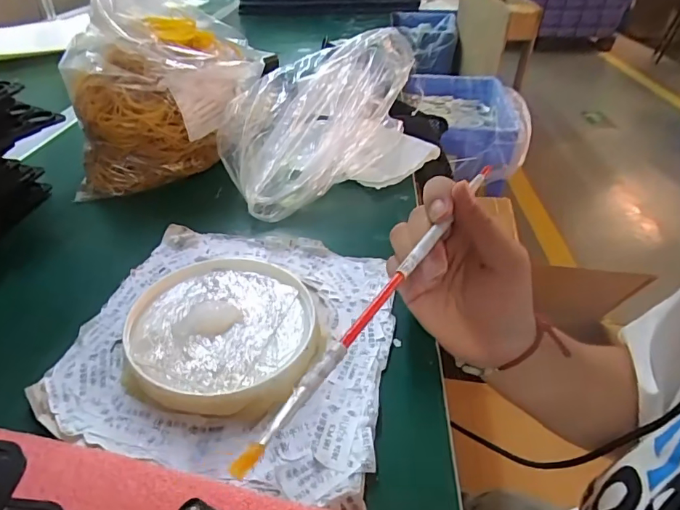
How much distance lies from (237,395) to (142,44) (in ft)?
1.03

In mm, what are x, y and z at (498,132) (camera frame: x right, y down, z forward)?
(450, -352, 1360)

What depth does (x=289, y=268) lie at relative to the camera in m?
0.35

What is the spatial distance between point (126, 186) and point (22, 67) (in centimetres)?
58.7

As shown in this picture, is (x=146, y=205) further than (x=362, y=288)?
Yes

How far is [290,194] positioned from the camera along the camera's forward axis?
1.364ft

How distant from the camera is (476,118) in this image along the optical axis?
62.67 inches

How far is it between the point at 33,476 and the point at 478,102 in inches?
71.80

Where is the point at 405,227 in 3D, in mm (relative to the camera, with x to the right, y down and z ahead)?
(40, -17, 285)

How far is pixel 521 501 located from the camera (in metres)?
0.49

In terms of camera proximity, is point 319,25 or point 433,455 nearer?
point 433,455

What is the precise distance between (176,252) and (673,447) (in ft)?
1.12

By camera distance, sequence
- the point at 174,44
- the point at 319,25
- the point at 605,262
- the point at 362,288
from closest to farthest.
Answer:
the point at 362,288 < the point at 174,44 < the point at 319,25 < the point at 605,262

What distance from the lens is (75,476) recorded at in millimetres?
207

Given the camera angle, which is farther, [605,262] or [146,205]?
[605,262]

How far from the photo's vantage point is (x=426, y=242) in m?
0.24

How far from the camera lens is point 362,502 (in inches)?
8.51

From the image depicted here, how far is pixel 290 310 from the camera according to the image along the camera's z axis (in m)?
0.30

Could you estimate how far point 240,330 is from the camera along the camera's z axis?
28.4 cm

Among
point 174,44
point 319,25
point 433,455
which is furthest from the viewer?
point 319,25

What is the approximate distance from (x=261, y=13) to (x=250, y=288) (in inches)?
46.82

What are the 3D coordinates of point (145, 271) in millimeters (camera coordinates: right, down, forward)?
(-151, 13, 341)

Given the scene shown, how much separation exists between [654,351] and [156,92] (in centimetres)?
44.1
